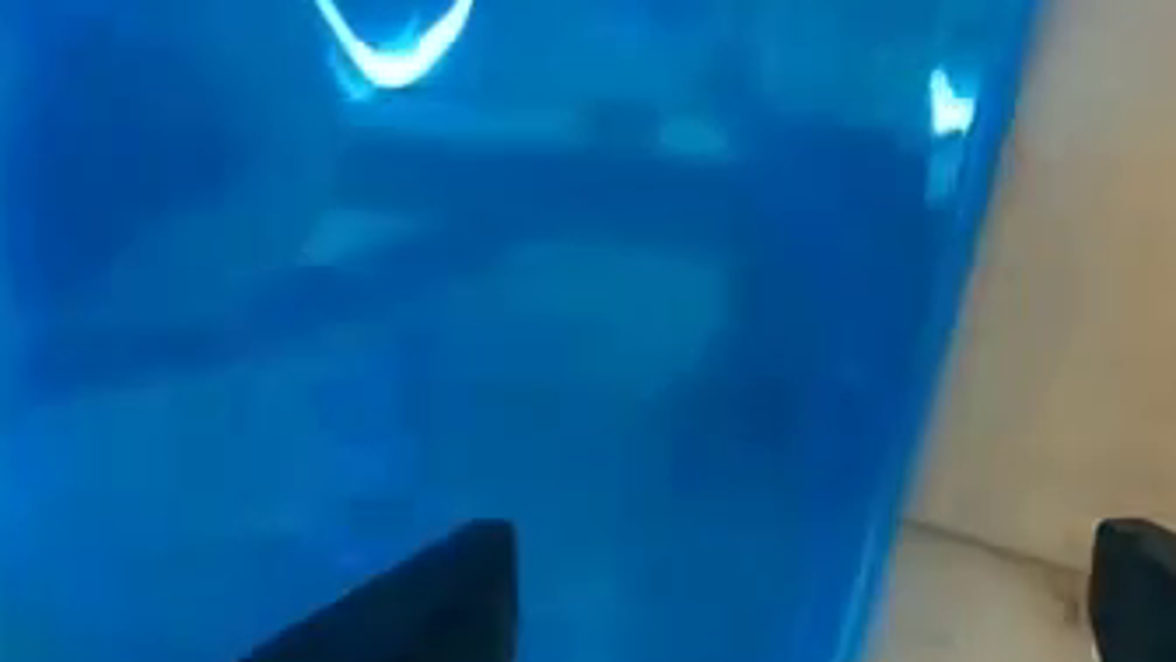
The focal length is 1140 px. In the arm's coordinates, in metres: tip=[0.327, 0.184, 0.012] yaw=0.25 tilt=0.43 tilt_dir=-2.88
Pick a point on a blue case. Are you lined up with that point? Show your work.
Blue case: pixel (449, 218)
Where the gripper would land: (891, 509)
Error right in the picture ≈ -0.056 m
Error up in the picture ≈ 0.027 m
Picture right, in the arm's axes = (cos(yaw), sin(yaw)) = (cos(0.25), sin(0.25)) = (0.969, 0.247)
Picture up, in the arm's axes = (-sin(yaw), cos(yaw)) = (-0.247, 0.969)
Move = error right × picture right + error up × picture up = -0.056 × (0.969, 0.247) + 0.027 × (-0.247, 0.969) = (-0.061, 0.012) m
New position = tip + move = (0.327, 0.184) + (-0.061, 0.012) = (0.266, 0.196) m
Distance to move = √((-0.061)² + 0.012²) = 0.062 m
Lined up (within 0.02 m)? 0.062 ≥ 0.02, so no
